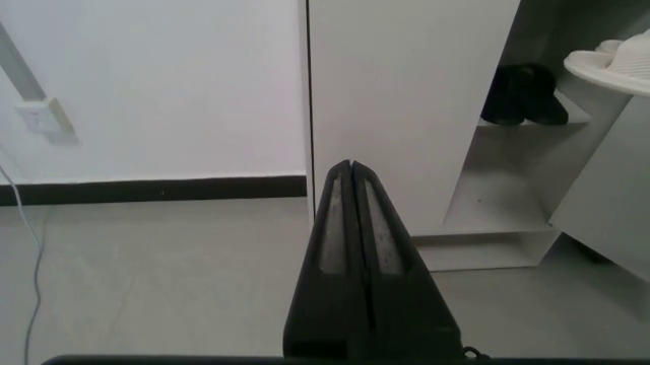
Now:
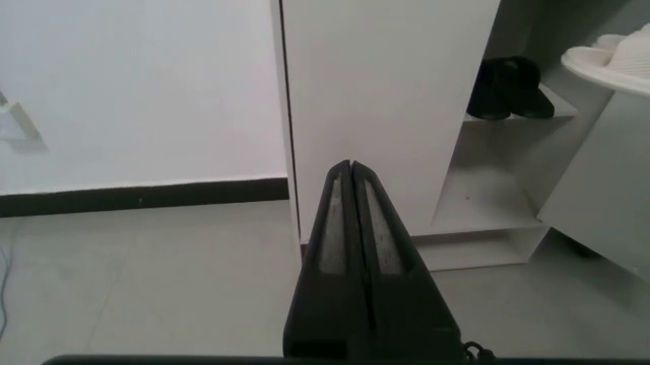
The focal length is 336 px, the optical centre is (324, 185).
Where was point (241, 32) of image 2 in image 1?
[265, 35]
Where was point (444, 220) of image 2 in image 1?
[455, 221]
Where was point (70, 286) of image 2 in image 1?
[97, 271]
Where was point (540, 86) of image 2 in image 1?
[556, 93]
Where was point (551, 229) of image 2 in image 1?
[563, 234]
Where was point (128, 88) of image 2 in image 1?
[156, 86]
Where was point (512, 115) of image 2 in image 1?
[526, 120]
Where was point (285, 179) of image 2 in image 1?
[304, 177]
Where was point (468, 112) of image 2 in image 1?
[482, 116]
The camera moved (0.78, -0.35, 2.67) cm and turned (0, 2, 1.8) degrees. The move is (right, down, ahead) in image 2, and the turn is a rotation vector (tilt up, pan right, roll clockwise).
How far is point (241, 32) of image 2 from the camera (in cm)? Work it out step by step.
In image 1: (265, 35)
Lens distortion: small
Without the rotation = (265, 35) rotated by (0, -2, -1.8) degrees = (248, 36)
Disparity in x = 248 - 241 = 7 px, too small to triangulate
Estimated depth: about 64.8 cm
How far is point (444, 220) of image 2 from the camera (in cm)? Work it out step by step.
In image 1: (455, 221)
Lens distortion: small
Without the rotation = (455, 221) rotated by (0, -2, -1.8) degrees = (443, 217)
Disparity in y = 217 - 220 = -3 px, too small to triangulate
Estimated depth: about 69.9 cm
